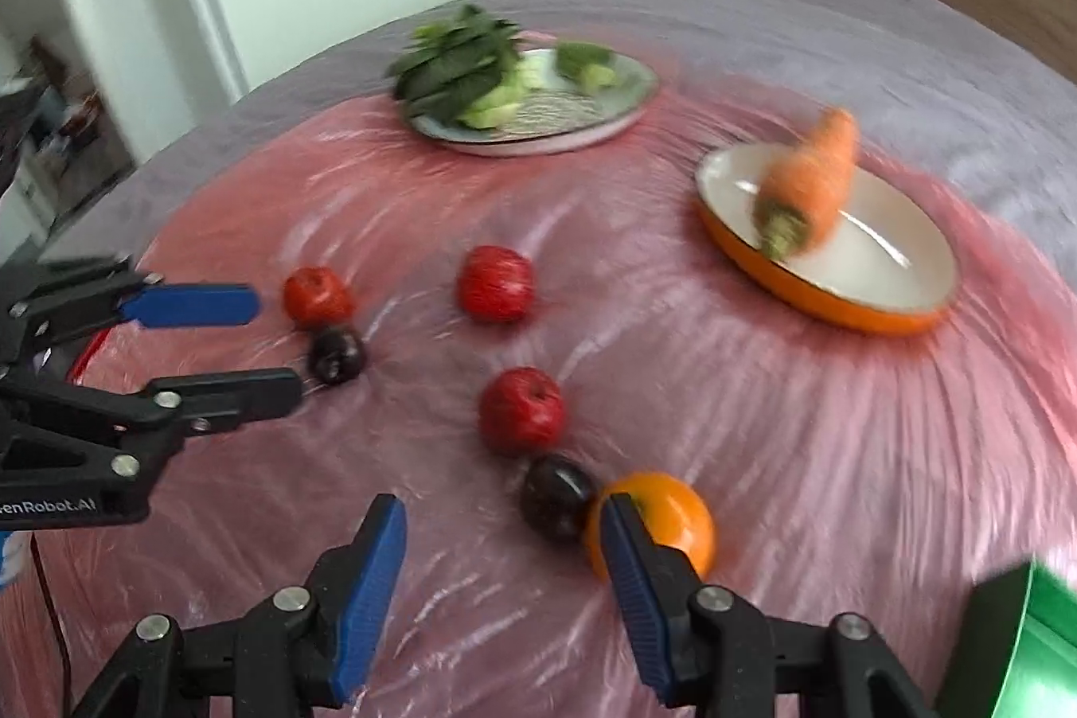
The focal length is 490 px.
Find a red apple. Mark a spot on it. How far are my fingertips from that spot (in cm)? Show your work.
Where the fingertips would meet: pixel (505, 512), depth ≈ 12.9 cm
Red apple: pixel (523, 409), depth ≈ 16.7 cm
Forward = object depth − fingertip depth = 16.7 − 12.9 = 3.8 cm
Right of the fingertips ≈ 0.6 cm
Down from the fingertips ≈ -2.6 cm
Straight-line distance = √(forward² + right² + down²) = √(3.8² + 0.6² + (-2.6)²) = 4.6 cm
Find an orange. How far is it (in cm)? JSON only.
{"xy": [677, 517], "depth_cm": 12.8}
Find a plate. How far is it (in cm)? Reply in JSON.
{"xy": [885, 276], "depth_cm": 20.0}
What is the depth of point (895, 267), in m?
0.203
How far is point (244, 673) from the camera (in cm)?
5.4
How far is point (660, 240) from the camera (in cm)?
23.7
